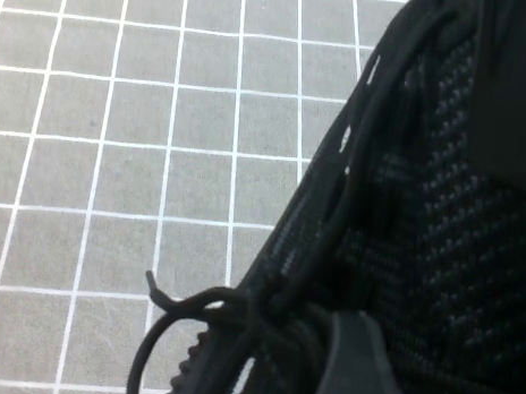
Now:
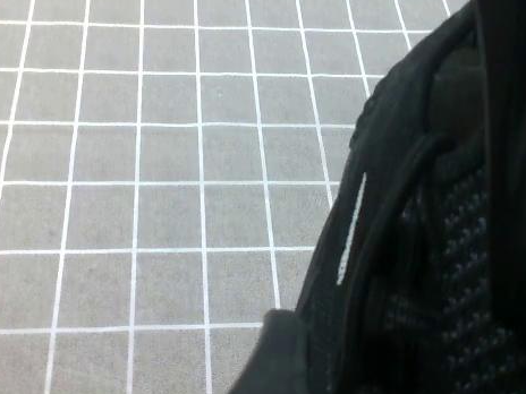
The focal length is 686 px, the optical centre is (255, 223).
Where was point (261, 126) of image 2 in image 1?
[301, 42]
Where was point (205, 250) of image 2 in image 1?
[236, 155]
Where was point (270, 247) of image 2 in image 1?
[297, 158]
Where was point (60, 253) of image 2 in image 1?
[99, 142]
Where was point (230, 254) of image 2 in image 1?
[259, 161]
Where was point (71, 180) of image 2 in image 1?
[114, 76]
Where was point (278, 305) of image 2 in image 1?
hidden
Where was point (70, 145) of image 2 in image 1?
[115, 42]
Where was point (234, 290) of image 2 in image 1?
[259, 194]
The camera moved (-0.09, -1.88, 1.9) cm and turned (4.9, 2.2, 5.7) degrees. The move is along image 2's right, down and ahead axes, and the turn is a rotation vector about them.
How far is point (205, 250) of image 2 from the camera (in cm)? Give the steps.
In image 1: (236, 155)
Lens distortion: small
Corrected for the turn = (236, 155) rotated by (-4.9, -2.2, -5.7) degrees = (206, 217)
Shift in y = 217 - 250 = -33 px
Pixels from centre = 217 - 223 = -6 px
Depth = (focal length * move down - pixels from centre * move ahead) / shift = (686 * (-1.88) - (-6) * 1.9) / (-33) = (-1289.68 - (-11.4)) / (-33) = -1278.28 / (-33) = 38.7 cm
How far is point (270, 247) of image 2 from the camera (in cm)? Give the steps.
In image 1: (297, 158)
Lens distortion: small
Corrected for the turn = (297, 158) rotated by (-4.9, -2.2, -5.7) degrees = (267, 214)
Shift in y = 214 - 247 = -33 px
Pixels from centre = 214 - 223 = -9 px
Depth = (focal length * move down - pixels from centre * move ahead) / shift = (686 * (-1.88) - (-9) * 1.9) / (-33) = (-1289.68 - (-17.1)) / (-33) = -1272.58 / (-33) = 38.6 cm
